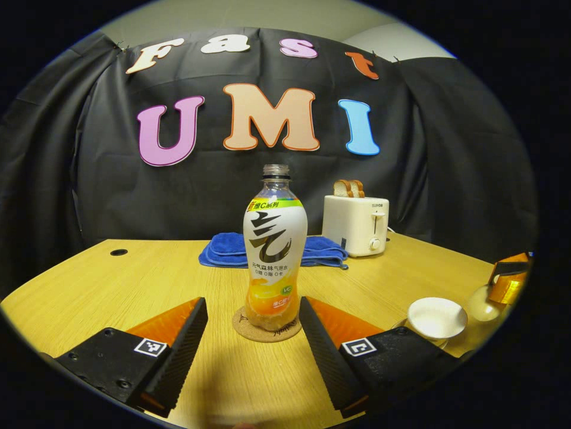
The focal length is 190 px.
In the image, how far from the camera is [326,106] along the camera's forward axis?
26.02 inches

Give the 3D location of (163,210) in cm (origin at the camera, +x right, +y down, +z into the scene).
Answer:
(-42.2, -1.7, 56.4)

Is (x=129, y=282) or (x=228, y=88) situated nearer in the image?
(x=129, y=282)

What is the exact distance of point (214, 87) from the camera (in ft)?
1.776

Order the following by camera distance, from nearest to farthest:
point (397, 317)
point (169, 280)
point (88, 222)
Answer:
point (397, 317) → point (169, 280) → point (88, 222)

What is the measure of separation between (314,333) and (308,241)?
39.7 cm

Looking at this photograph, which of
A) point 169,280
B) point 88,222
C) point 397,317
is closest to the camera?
point 397,317

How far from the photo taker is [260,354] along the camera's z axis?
0.484 feet

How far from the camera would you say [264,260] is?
163mm

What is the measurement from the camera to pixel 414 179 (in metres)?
0.783

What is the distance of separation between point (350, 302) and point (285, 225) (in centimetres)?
20.2

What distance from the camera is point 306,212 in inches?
27.38

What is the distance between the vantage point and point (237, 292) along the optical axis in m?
0.279

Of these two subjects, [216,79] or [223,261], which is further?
[216,79]

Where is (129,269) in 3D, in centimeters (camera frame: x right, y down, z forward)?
(-33.3, 13.7, 29.5)

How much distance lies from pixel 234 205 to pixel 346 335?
594 mm

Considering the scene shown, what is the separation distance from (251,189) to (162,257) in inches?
14.85

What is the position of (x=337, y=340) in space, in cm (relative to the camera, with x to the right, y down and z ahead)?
(3.4, 8.0, 8.4)

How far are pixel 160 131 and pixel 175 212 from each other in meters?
0.355

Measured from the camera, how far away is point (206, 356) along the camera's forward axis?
0.433 ft

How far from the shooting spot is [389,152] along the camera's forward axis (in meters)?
0.746

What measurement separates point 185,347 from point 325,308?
0.101m

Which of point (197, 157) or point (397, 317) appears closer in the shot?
point (397, 317)
